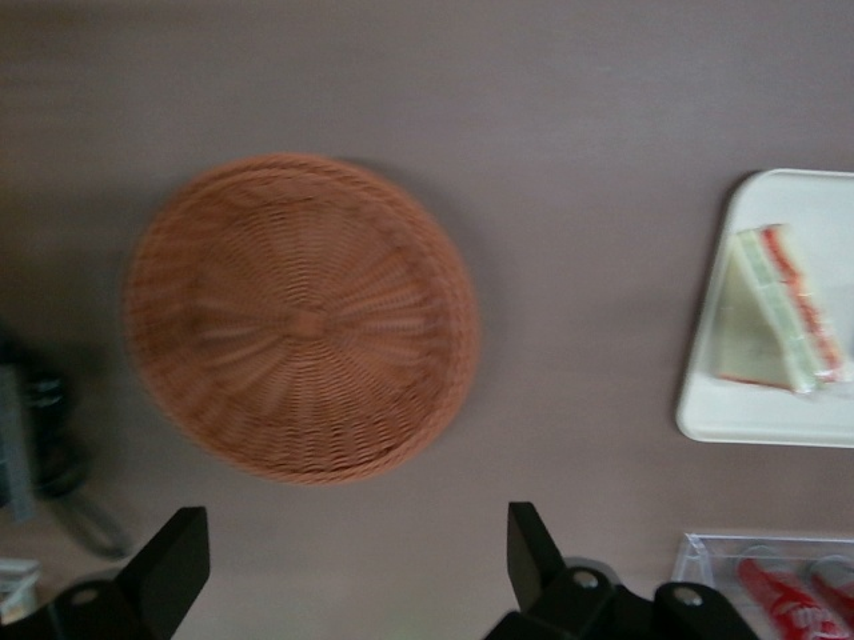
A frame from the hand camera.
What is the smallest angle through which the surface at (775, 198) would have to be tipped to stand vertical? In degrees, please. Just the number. 90
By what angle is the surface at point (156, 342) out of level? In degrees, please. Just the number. 52
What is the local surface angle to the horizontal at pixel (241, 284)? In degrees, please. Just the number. 1
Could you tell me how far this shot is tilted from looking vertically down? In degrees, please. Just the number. 20
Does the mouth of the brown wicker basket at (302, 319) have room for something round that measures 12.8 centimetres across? yes
